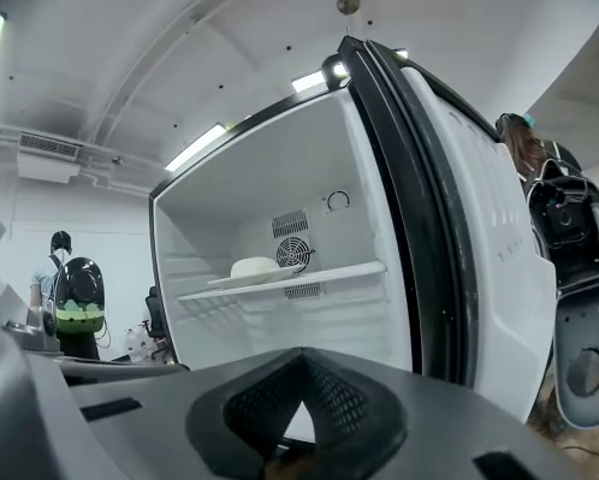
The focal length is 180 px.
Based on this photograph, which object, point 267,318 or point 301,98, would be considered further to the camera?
point 267,318

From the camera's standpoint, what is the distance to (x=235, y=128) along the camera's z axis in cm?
23.3

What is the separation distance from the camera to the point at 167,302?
285 mm

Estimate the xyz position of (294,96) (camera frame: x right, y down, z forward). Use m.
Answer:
(-0.008, -0.179, 0.200)

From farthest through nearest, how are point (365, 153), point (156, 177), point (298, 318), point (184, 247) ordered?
point (156, 177)
point (298, 318)
point (184, 247)
point (365, 153)

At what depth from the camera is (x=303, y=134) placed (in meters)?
0.234

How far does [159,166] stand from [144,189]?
60.7 cm

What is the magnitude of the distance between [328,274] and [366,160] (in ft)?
0.403

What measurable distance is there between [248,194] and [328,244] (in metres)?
0.197

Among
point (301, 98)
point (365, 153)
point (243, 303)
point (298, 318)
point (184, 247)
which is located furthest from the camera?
point (243, 303)

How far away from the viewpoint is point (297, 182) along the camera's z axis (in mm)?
357

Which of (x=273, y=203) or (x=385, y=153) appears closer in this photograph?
(x=385, y=153)

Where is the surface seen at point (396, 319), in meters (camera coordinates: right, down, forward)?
(0.089, 0.071, 0.144)

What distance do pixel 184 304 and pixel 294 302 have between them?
23.7cm

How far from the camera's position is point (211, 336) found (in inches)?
13.49

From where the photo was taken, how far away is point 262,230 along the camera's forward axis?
1.489 ft

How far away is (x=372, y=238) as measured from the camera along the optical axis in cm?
34.5

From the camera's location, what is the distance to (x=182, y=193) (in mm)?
306

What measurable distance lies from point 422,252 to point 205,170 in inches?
12.06

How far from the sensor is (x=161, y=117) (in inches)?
94.21

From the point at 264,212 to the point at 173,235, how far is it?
213mm

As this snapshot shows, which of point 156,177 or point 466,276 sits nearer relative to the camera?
point 466,276

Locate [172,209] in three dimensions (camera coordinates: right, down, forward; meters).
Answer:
(-0.257, -0.066, 0.332)
